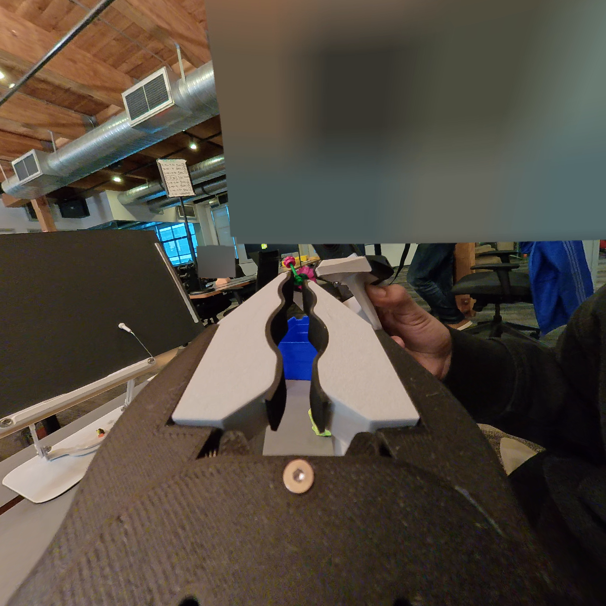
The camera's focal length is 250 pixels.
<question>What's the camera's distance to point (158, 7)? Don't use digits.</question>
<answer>two thousand two hundred seventy-eight millimetres</answer>
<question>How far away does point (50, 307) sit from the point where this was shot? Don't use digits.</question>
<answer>four hundred twenty-six millimetres</answer>
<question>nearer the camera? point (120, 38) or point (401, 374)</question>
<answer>point (401, 374)</answer>
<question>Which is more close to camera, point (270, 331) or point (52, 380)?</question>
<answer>point (270, 331)</answer>
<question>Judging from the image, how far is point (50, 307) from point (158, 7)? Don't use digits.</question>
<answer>three thousand three hundred fifty-five millimetres</answer>
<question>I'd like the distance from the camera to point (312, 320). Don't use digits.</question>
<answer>one hundred four millimetres</answer>
